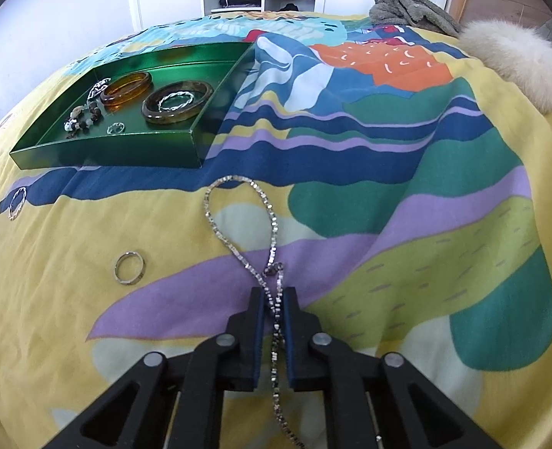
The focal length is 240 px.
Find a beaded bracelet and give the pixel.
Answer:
[82, 118]

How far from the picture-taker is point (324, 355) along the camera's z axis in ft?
0.222

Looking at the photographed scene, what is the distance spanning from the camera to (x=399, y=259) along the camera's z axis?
0.104 metres

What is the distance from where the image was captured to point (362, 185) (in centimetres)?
13.9

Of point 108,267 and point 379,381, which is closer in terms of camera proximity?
point 379,381

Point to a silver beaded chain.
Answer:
[238,219]

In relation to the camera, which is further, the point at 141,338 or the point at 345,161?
the point at 345,161

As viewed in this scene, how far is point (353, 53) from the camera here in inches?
11.15

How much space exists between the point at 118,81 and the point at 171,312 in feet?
1.084

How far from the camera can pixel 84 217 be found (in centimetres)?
13.4

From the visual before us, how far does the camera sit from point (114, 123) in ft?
0.647

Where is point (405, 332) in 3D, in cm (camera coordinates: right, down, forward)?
(5.7, 4.7, 8.5)

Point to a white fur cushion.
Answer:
[526, 72]

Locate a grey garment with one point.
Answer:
[411, 8]

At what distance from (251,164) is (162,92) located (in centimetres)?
16.4

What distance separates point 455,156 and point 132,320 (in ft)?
0.710

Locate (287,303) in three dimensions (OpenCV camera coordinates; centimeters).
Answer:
(0.5, 3.4, 9.8)

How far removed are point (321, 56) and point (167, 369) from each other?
34.5cm

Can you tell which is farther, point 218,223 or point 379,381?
point 218,223

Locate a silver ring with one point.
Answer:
[129,267]

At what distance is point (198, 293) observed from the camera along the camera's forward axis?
108mm

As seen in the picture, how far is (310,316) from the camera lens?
0.092 m
